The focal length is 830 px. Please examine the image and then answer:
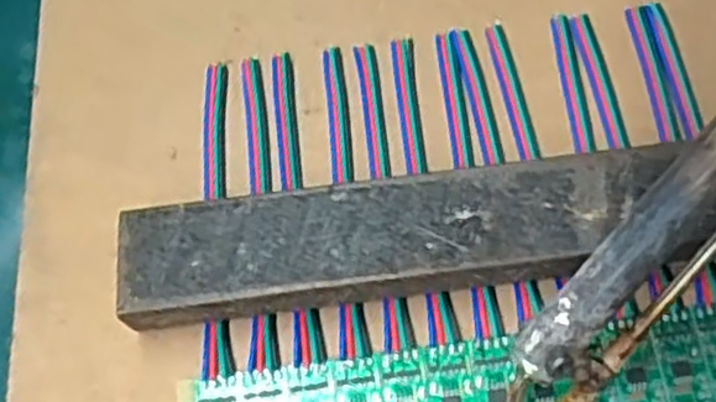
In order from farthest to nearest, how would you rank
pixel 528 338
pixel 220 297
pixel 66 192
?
pixel 66 192, pixel 220 297, pixel 528 338

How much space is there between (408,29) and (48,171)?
11.6 centimetres

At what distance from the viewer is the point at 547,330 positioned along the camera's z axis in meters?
0.189

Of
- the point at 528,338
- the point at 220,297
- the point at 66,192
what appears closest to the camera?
the point at 528,338

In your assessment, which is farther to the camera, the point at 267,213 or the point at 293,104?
the point at 293,104

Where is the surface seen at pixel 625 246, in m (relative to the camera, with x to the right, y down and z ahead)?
(0.059, 0.010, 0.182)

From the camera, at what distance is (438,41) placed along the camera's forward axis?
256mm

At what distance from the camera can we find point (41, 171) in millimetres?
251

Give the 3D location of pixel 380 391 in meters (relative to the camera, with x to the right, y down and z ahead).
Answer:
(0.006, 0.049, 0.216)

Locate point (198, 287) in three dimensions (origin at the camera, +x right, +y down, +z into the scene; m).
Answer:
(-0.040, 0.022, 0.216)

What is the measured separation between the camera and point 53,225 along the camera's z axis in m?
0.243

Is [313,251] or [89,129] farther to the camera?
[89,129]

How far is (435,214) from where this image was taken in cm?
21.7

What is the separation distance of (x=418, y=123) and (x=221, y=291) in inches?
3.06

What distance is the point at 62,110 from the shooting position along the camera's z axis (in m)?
0.260

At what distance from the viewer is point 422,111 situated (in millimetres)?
251

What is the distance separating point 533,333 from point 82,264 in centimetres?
12.7

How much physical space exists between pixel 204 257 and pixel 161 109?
61 millimetres

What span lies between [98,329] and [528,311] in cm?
11.6

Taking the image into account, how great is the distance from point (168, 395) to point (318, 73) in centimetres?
10.3

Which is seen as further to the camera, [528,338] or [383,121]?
[383,121]

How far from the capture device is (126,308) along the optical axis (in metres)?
0.216

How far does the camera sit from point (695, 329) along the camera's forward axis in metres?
0.215
